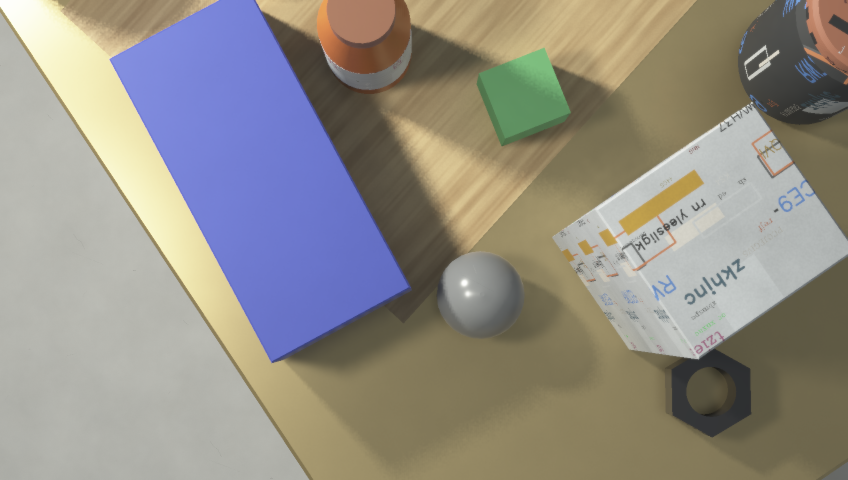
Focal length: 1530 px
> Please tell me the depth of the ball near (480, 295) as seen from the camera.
725 millimetres
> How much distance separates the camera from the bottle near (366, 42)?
667 millimetres
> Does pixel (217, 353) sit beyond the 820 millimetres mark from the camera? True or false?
true
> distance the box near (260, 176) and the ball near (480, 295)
118 millimetres
